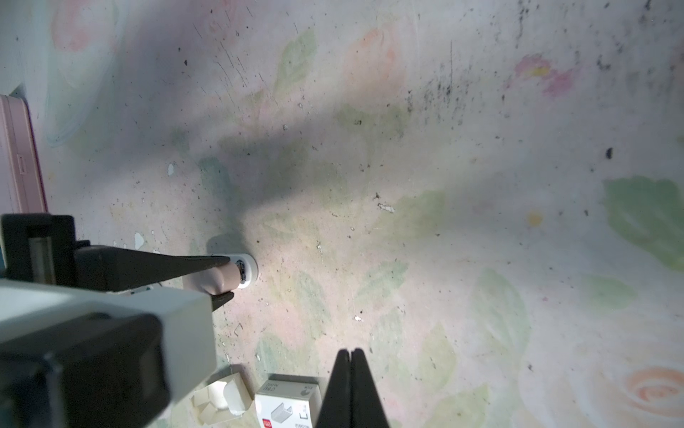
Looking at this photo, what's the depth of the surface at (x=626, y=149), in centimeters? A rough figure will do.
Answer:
11 centimeters
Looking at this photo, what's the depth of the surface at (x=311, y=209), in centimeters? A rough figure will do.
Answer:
18 centimeters
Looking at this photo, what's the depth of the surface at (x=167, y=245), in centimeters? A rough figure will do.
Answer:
26 centimeters
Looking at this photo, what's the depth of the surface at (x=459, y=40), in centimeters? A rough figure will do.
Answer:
14 centimeters
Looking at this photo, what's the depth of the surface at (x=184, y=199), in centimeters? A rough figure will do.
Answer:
24 centimeters
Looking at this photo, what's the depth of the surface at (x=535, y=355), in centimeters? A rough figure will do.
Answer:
13 centimeters
